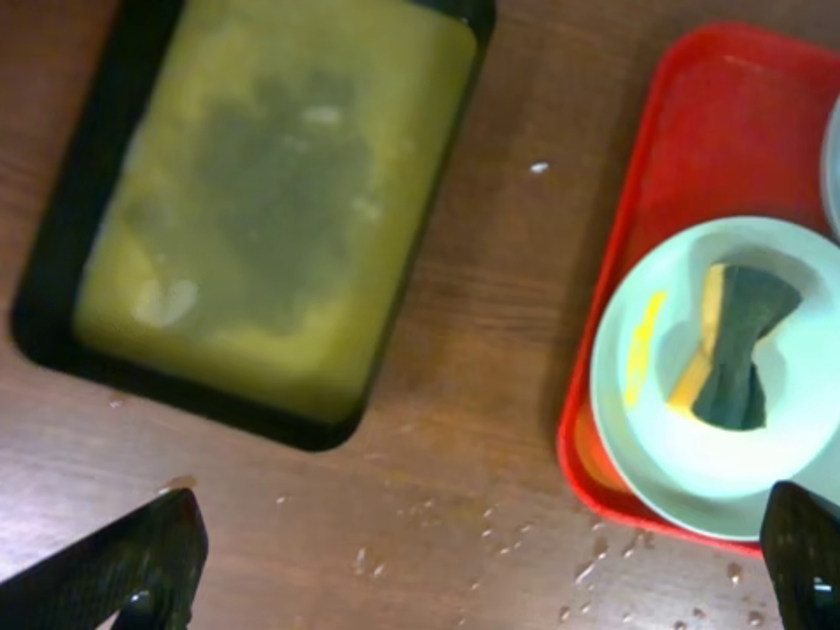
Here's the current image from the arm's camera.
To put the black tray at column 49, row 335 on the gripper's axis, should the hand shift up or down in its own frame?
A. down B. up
A
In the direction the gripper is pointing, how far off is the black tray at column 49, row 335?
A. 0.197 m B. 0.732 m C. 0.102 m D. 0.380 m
A
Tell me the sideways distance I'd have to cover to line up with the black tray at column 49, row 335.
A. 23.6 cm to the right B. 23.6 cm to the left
B
